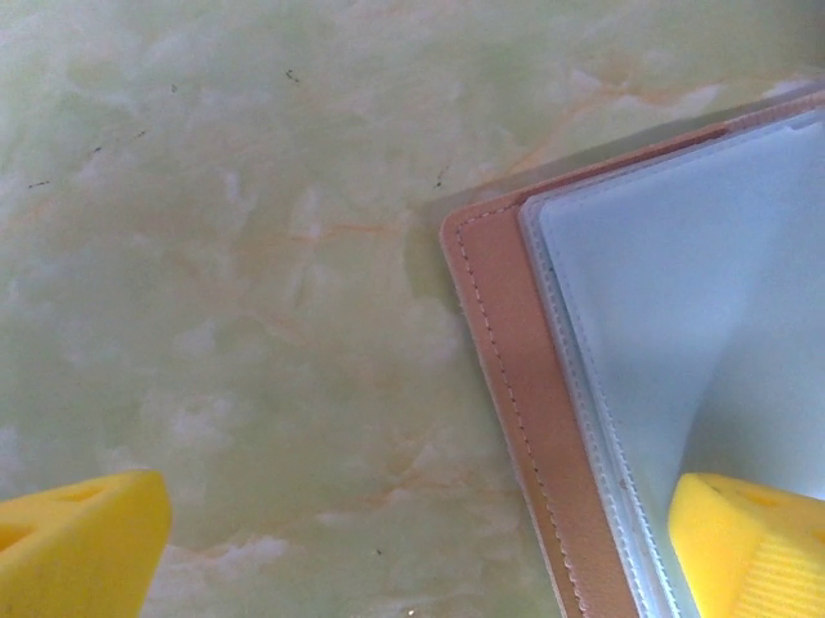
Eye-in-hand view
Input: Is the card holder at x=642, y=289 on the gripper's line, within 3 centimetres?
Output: no
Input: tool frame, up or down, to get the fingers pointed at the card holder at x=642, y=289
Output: up
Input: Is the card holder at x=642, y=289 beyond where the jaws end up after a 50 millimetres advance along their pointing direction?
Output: no
